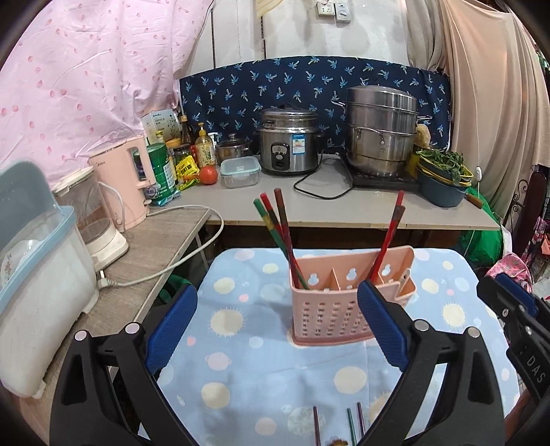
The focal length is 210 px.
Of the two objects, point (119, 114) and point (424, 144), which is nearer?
point (119, 114)

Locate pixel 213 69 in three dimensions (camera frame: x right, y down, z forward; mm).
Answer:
(-315, -775, 828)

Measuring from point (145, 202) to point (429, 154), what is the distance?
0.976m

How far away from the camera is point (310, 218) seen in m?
0.562

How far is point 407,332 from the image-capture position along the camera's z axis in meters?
0.061

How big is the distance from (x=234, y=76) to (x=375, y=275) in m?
1.042

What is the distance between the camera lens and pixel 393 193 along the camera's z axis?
676mm

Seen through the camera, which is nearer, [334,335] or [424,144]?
[334,335]

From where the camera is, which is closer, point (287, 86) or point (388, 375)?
point (388, 375)

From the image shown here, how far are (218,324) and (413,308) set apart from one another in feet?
1.230

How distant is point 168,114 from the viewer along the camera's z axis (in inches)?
35.02

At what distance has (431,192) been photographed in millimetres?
594

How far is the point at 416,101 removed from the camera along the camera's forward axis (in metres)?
0.536

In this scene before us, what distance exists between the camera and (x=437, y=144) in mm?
766

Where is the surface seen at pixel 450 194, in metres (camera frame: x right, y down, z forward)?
(0.600, -0.096, 0.536)

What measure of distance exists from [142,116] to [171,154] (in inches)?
10.24

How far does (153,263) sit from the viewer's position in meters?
0.390
